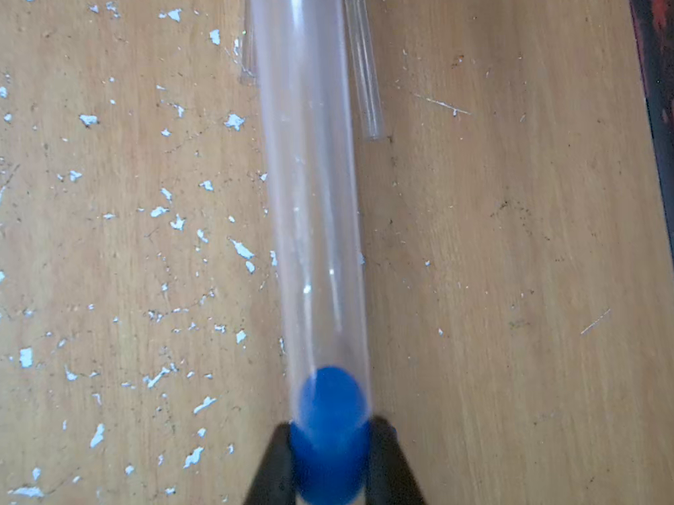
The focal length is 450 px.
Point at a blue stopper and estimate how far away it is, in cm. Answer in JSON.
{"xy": [327, 457], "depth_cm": 8.3}
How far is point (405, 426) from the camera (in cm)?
30.0
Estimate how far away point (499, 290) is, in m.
0.36
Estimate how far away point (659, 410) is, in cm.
43.0
